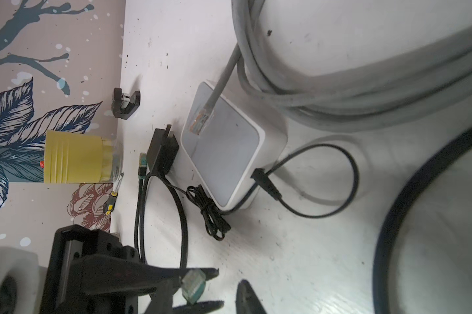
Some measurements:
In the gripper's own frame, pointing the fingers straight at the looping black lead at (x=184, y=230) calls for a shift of 0.8 inches left and 3.7 inches down.
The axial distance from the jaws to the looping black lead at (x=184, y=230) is 5.4 inches.
